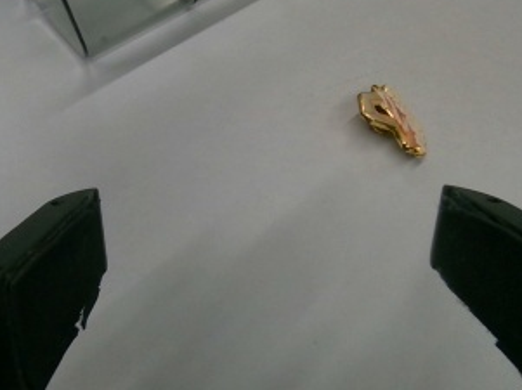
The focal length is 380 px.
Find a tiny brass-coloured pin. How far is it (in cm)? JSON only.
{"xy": [384, 111], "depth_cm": 15.6}
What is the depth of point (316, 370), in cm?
11.8
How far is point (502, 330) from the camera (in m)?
0.074
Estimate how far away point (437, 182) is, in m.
0.149
